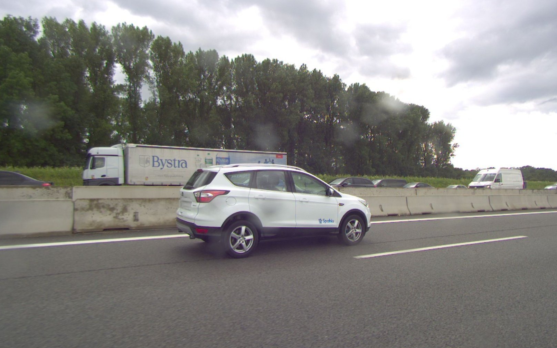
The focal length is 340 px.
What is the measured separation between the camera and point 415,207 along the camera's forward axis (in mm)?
14457

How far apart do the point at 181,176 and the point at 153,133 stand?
79.1 meters

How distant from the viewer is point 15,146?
173 ft

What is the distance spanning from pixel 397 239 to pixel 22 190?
1200 cm

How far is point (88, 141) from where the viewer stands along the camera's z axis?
2724 inches

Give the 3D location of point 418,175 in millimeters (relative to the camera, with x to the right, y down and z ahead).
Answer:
(30770, 351, 74205)

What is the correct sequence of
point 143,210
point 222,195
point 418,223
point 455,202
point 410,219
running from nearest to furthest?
point 143,210, point 222,195, point 418,223, point 410,219, point 455,202

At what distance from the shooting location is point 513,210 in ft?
55.2

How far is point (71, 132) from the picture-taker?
73.3 metres

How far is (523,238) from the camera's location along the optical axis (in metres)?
8.69

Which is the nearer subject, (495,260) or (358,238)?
(495,260)

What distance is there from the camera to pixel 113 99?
69743 millimetres

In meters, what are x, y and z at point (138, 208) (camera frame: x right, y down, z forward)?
(-2.20, 0.51, 5.38)

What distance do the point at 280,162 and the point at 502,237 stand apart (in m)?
23.8

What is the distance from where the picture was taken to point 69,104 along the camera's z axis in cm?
6742

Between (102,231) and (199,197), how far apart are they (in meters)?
1.54

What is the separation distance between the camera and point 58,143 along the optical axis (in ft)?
218

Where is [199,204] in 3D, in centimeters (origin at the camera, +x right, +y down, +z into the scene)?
(-135, 51, 586)

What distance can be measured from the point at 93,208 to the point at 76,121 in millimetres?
71778

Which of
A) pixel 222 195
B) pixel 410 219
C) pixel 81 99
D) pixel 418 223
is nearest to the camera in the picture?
pixel 222 195

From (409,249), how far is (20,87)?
66.0 m

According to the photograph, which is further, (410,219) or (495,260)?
(410,219)

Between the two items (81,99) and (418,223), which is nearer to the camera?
(418,223)
